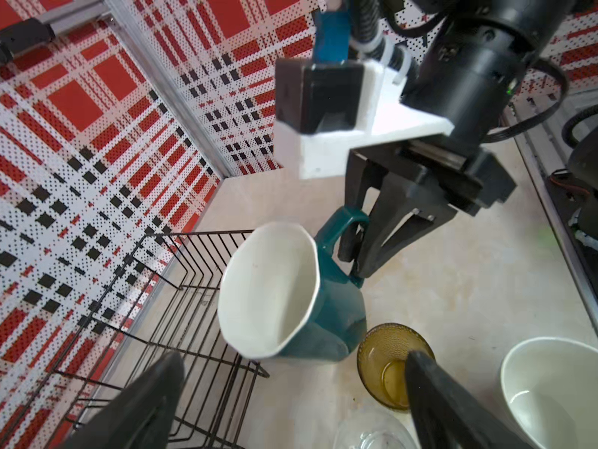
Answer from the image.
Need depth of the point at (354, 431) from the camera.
29.3 cm
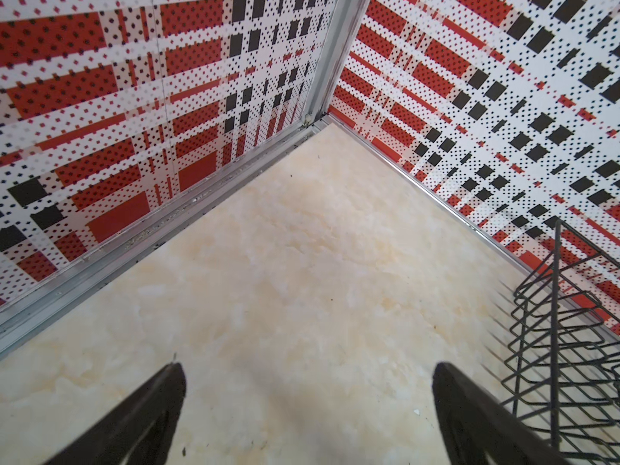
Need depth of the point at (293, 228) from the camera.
35.6 cm
